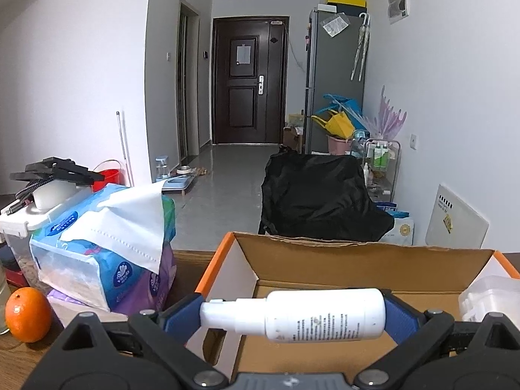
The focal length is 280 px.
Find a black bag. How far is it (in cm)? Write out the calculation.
Position in the image: (320, 198)
Opposite edges: (261, 190), (377, 205)
Span in pixels = sqrt((377 - 261)^2 + (205 - 190)^2) = 117 px
Actual span ≈ 51.7 cm
Depth = focal length * actual span / span in pixels = 280 * 51.7 / 117 = 123.7 cm
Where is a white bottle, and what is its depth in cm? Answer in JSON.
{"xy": [320, 315], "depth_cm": 12.4}
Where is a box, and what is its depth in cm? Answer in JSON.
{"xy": [353, 257], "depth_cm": 30.3}
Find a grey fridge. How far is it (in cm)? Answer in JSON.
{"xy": [335, 77], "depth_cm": 241.8}
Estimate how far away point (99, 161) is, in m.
2.173
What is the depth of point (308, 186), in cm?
132.2
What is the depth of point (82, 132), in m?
2.008
